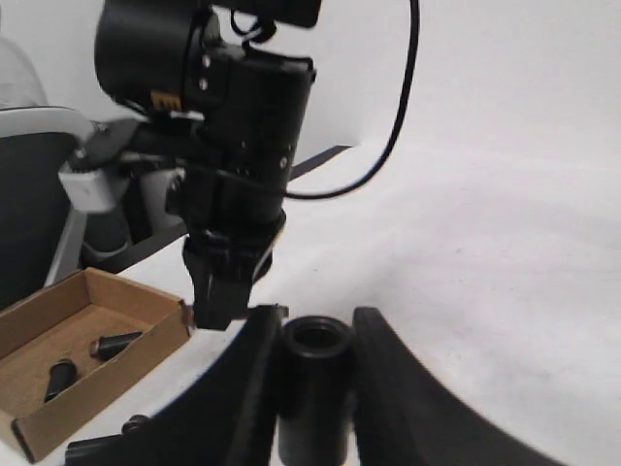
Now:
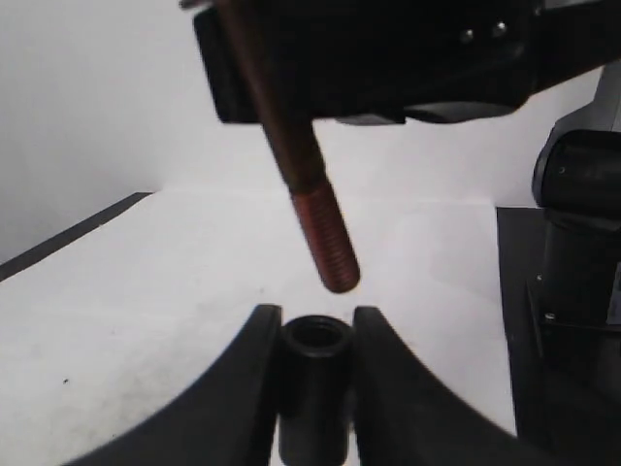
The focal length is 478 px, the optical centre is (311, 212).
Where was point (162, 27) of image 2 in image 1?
out of view
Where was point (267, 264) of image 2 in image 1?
[466, 226]
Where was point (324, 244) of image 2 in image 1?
moved
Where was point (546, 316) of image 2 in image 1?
out of view
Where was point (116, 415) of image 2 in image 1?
hidden
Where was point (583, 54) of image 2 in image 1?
moved
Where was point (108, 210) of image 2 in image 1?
[312, 160]
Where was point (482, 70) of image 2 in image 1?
moved
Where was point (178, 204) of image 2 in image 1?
[375, 158]
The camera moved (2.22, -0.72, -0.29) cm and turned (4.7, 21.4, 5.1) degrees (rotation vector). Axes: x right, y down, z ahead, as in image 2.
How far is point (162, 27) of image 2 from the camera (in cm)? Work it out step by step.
Match in image 1: out of view, so can't triangulate
Estimated depth ≈ 75.2 cm
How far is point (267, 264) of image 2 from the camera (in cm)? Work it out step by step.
Match in image 1: (466, 226)
Lens distortion: small
Without the rotation = (466, 226) rotated by (-4.7, -21.4, -5.1) degrees = (285, 259)
Disparity in x = 285 - 267 = 18 px
Pixels from centre = 285 - 311 = -26 px
Depth = (focal length · move right - pixels from centre · move ahead) / disparity = (478 · 2.22 - (-26) · (-0.29)) / 18 = (1061.16 - 7.54) / 18 = 1053.62 / 18 = 58.5 cm
